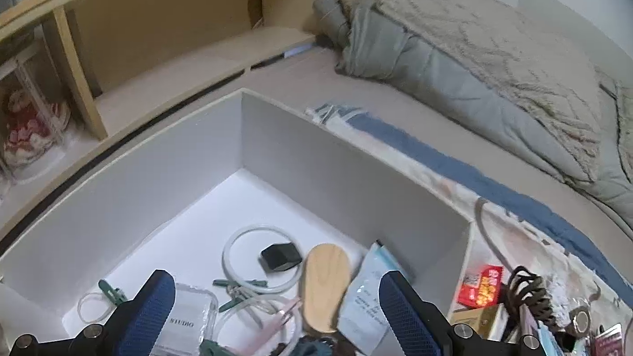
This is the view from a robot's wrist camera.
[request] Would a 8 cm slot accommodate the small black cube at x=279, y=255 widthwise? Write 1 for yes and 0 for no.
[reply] 1
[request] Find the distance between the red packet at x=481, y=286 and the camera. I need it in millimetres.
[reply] 240 mm.
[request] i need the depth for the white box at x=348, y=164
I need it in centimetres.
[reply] 24.5 cm, roughly.
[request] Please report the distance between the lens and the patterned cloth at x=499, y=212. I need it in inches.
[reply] 11.5 in.
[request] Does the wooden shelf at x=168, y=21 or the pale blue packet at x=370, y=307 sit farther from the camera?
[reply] That would be the wooden shelf.
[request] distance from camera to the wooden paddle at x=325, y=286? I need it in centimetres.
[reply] Its depth is about 24.1 cm.
